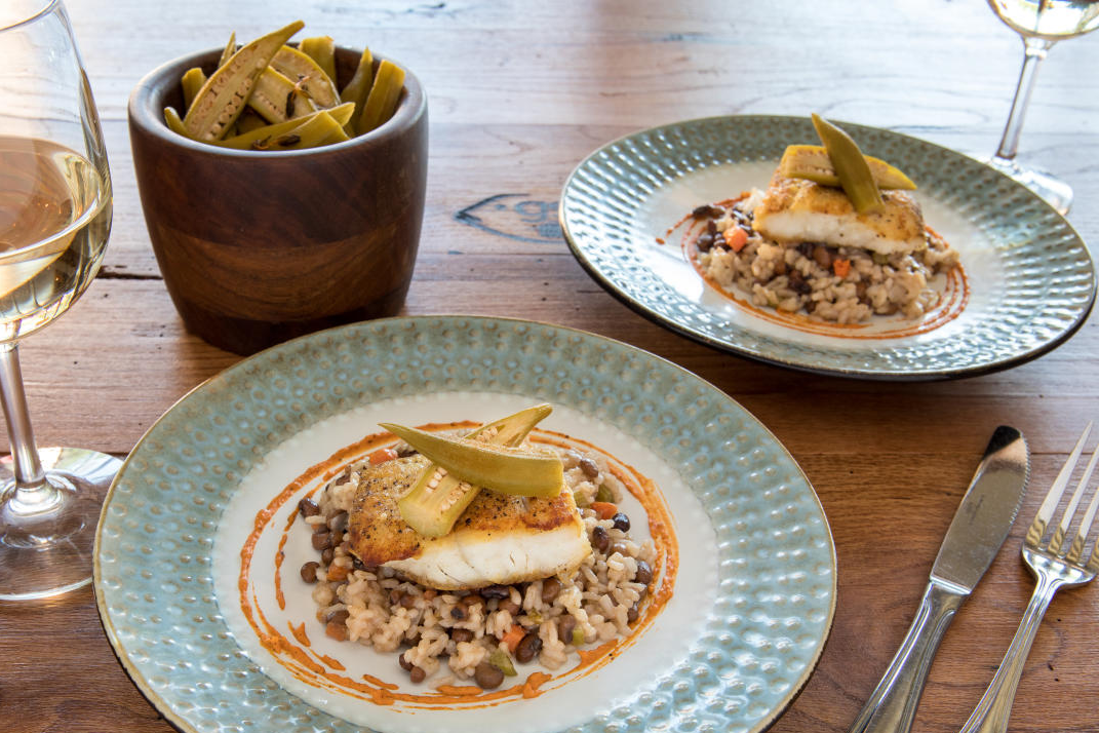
how wide would u say the pickled okra slice at <488, 463> is
(in mm)
Answer:
16 millimetres
Which one's longer overall, the seared fish fillet at <471, 539> or the orange sauce drizzle at <441, 695>?
Answer:
the orange sauce drizzle
Width across the wooden bowl at <279, 218>, please. (in mm)
Answer:
119 millimetres
What's the minimum gripper opening that fits around the okra garnish on fish at <454, 490>? (in mm)
Answer:
19 millimetres
From the image, estimate how long the pickled okra slice at <488, 463> really is. (in mm)
Answer:
70 millimetres
Depth of the orange sauce drizzle at <441, 695> from the viewer? (in mm)
Answer:
551 millimetres
Quick one: depth of the okra garnish on fish at <454, 490>? (in mm)
Answer:
582 millimetres
